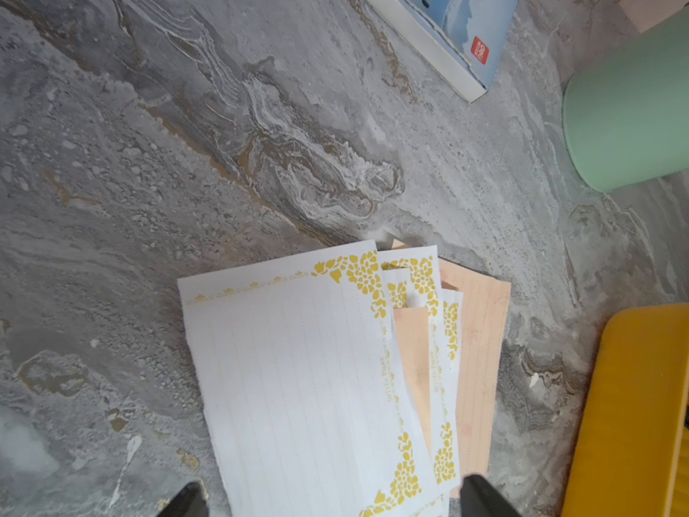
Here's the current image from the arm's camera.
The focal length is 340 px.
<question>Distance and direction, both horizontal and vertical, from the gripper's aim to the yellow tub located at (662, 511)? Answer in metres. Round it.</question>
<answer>0.20 metres to the right; 0.11 metres down</answer>
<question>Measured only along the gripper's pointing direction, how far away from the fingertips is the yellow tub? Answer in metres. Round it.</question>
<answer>0.06 metres</answer>
